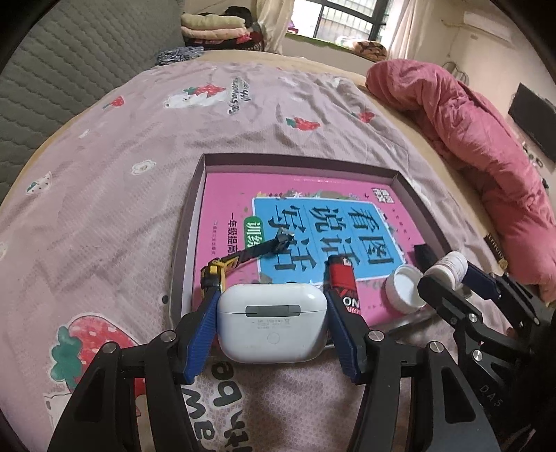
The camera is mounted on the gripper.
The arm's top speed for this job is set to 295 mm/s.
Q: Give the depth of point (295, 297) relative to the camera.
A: 103 mm
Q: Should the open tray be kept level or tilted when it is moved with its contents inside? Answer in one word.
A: Level
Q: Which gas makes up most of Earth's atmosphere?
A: Nitrogen
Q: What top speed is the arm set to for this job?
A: 295 mm/s
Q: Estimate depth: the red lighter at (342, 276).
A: 179 mm
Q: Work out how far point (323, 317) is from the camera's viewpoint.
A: 102 mm
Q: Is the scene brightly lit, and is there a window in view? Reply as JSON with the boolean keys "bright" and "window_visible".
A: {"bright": true, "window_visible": true}
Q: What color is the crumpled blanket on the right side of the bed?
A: Pink
